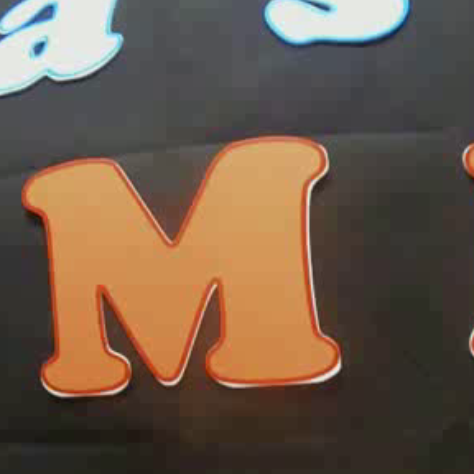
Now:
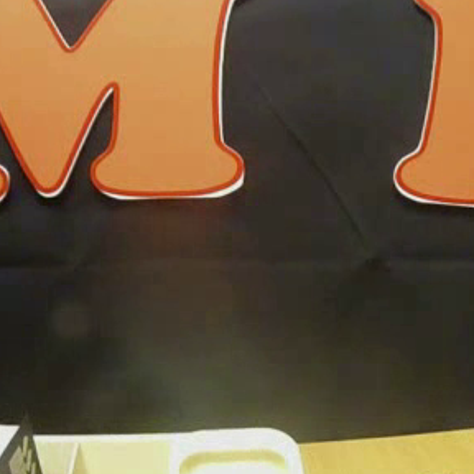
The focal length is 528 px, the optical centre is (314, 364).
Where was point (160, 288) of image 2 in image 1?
[275, 457]
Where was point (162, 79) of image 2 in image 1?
[258, 273]
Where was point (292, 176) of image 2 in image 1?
[379, 352]
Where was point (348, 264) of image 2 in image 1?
[438, 423]
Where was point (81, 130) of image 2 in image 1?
[193, 324]
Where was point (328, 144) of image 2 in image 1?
[410, 321]
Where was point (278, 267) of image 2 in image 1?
[378, 432]
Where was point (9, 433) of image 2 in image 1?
out of view
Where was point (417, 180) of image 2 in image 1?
out of view
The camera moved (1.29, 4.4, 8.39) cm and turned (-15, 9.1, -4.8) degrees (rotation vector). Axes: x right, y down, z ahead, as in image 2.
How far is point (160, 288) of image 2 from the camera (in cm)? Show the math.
Same point in image 1: (275, 457)
Lens distortion: too large to triangulate
Estimated depth: about 53.4 cm
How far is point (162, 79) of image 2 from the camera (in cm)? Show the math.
Same point in image 1: (258, 273)
Lens distortion: too large to triangulate
Estimated depth: about 41.0 cm
